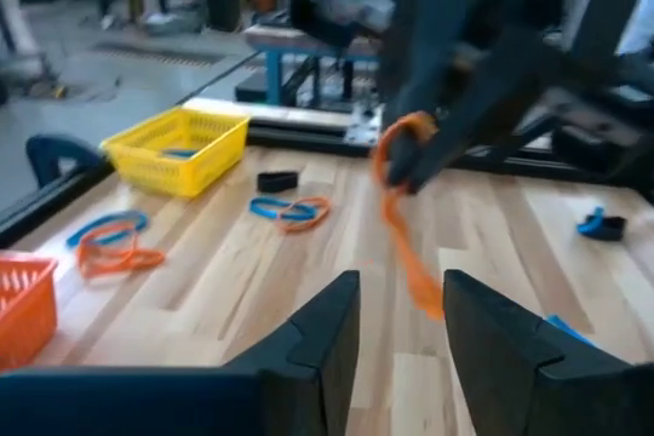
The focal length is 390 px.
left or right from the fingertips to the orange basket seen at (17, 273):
Left
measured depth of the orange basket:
10.9 inches
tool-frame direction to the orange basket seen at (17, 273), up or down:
Down
